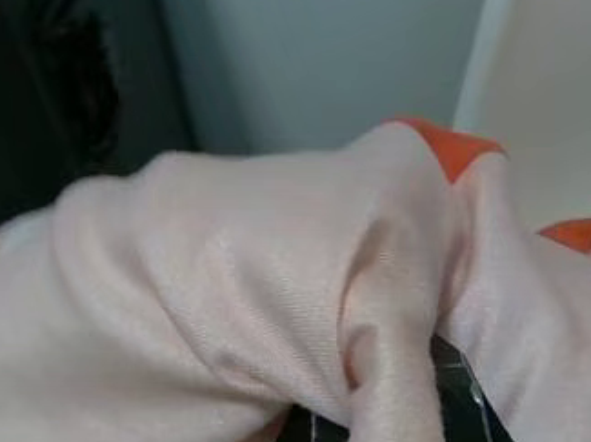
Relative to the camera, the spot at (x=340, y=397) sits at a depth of 7.8 cm.
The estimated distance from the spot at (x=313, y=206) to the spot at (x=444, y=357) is 2.6 cm.
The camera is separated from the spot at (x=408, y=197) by 9.7 cm.
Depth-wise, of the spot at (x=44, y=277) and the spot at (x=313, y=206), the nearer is the spot at (x=313, y=206).
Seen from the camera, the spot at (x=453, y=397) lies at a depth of 8.6 cm.
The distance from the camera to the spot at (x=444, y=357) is 9.6 cm.
